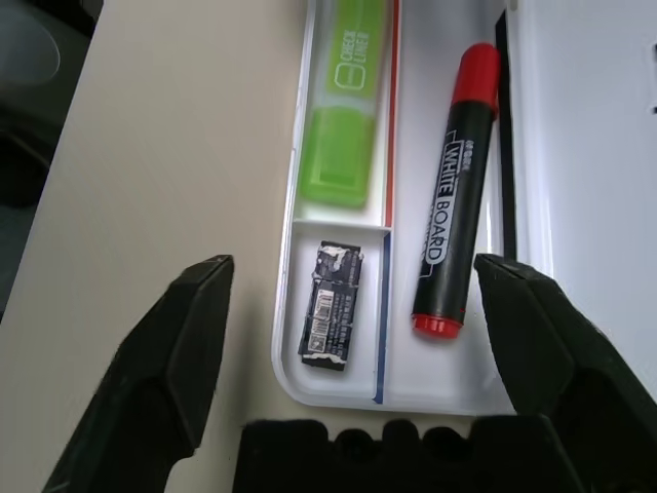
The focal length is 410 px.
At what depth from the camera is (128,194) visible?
0.162m

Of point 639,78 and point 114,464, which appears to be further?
point 639,78

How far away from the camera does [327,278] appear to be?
142mm

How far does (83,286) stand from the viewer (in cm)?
15.3

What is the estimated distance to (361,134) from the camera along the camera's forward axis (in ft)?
0.510

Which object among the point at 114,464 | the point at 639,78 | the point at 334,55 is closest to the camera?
the point at 114,464

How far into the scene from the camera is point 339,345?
13.6cm

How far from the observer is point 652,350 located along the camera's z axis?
11.5 cm

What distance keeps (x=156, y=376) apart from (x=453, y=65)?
17.0cm

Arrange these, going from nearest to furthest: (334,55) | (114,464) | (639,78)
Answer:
(114,464)
(639,78)
(334,55)

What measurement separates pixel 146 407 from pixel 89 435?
11 mm

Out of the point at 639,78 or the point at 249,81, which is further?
the point at 249,81

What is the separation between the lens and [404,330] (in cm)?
15.2

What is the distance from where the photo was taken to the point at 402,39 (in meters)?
0.180

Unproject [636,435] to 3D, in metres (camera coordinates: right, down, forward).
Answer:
(0.051, 0.031, 0.065)

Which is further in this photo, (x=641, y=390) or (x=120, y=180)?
(x=120, y=180)

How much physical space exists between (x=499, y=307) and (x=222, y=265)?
77mm

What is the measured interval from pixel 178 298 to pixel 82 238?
88 mm

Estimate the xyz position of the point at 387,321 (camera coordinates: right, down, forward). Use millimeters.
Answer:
(24, 28, 147)

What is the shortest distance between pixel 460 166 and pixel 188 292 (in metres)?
0.108

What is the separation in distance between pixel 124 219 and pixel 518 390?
14.8cm

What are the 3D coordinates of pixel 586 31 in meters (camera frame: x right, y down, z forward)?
(0.101, -0.081, 0.153)

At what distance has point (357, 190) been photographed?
0.497ft
